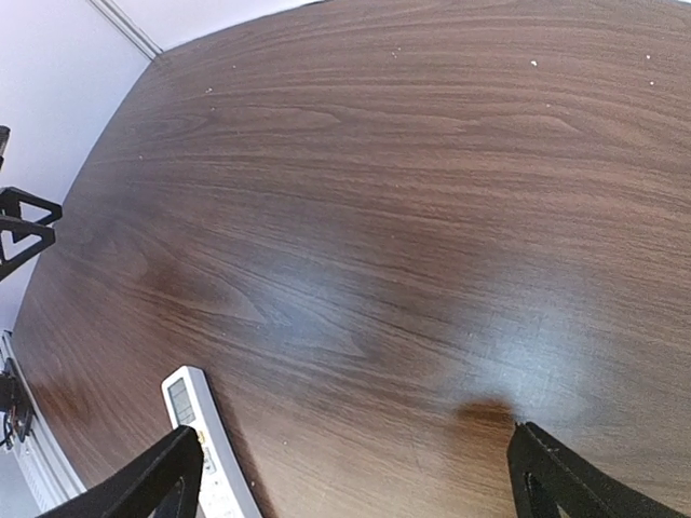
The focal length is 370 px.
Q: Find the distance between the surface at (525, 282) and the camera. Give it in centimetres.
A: Close to 20.2 centimetres.
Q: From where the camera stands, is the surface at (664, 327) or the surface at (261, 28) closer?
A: The surface at (664, 327) is closest.
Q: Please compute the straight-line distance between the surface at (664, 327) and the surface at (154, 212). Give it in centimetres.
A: Somewhere around 48.3 centimetres.
